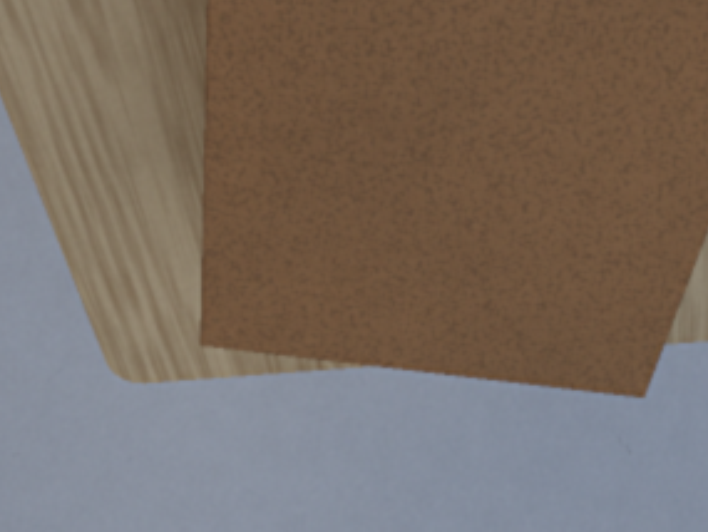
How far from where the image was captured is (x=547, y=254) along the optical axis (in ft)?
0.75

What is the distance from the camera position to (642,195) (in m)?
0.22

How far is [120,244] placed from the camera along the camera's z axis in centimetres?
35.3

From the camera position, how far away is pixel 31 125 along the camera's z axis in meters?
0.33

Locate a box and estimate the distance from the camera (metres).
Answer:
(483, 38), 0.197 metres

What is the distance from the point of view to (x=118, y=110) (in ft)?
1.05

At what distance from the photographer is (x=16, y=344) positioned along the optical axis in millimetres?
385

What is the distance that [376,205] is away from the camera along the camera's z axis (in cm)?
22.3
